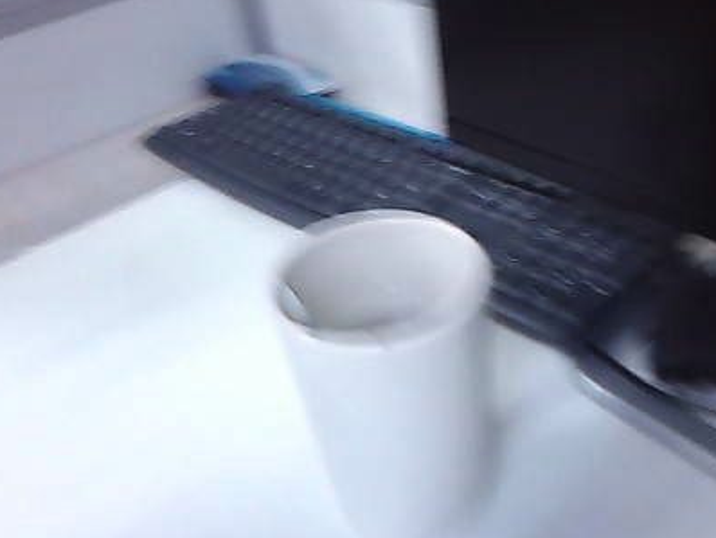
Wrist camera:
[request] Of pixel 612,186 and pixel 448,252, which sits deeper in the scene?
[reply] pixel 612,186
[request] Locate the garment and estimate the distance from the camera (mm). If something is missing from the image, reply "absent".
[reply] absent
[request] Please determine how far apart the cup near 394,373 and pixel 493,247 are. If something is missing from the image, reply "absent".
[reply] 210 millimeters
